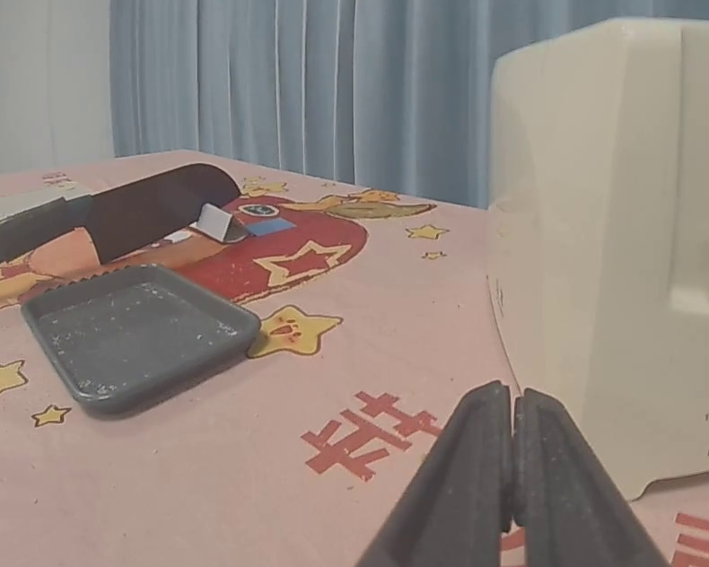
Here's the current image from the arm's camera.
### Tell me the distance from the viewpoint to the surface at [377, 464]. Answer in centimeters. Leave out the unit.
19.5

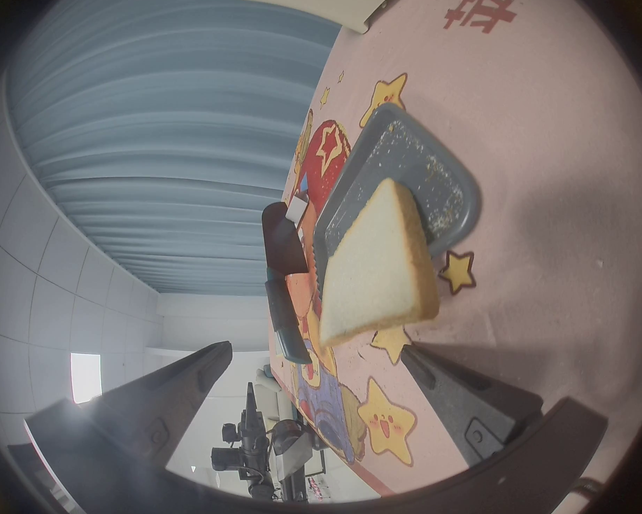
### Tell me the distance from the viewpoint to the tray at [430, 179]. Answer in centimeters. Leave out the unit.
8.0

